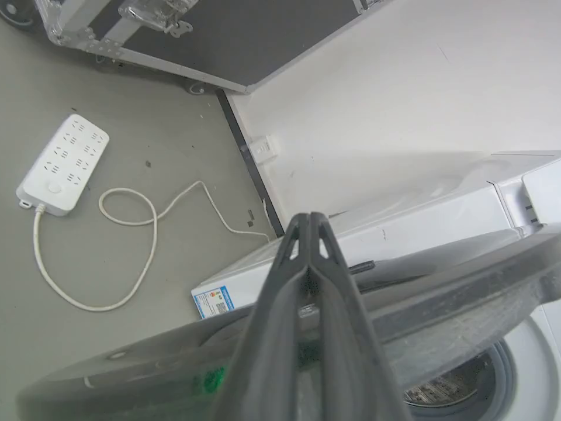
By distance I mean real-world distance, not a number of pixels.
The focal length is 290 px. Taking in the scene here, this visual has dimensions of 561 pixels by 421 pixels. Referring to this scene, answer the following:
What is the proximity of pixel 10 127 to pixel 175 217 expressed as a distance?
0.399 meters

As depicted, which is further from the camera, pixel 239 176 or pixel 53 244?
pixel 239 176

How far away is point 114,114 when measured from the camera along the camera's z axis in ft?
2.699

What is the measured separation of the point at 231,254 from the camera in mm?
994

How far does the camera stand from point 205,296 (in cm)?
75.7

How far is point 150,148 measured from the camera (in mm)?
883

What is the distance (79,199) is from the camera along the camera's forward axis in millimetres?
670

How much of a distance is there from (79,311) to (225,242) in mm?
460

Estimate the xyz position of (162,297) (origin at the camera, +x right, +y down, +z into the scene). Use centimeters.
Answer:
(-28.6, 21.3, 73.6)

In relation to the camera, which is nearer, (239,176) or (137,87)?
(137,87)

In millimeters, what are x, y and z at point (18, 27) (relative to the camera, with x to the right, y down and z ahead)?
(-616, -429, 683)

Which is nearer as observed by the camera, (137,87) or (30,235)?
(30,235)

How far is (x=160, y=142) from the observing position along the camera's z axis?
920 millimetres

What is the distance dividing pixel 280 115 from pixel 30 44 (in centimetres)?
79.7

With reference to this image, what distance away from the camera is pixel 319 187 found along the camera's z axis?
117.9cm

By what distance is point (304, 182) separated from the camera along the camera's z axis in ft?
3.968

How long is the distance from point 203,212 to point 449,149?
87.6 cm
